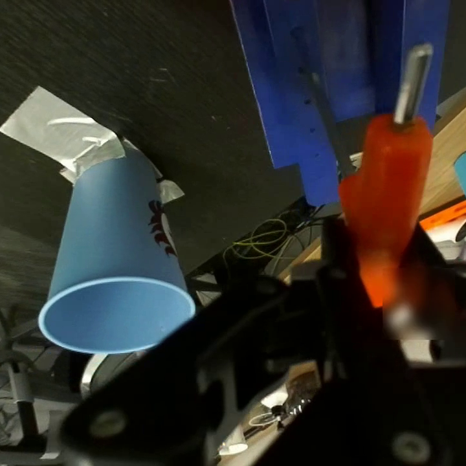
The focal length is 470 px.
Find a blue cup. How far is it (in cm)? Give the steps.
Location: (120, 303)
Opposite edges: (76, 180), (127, 351)
Size in the image = √((127 − 76)² + (351 − 180)²) = 178 px
Physical size ≈ 12.7 cm
Depth = focal length × physical size ÷ size in the image = 470 × 12.7 ÷ 178 = 33.5 cm
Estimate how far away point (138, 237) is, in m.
0.297
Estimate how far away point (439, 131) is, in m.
0.806
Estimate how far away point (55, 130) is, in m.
0.338
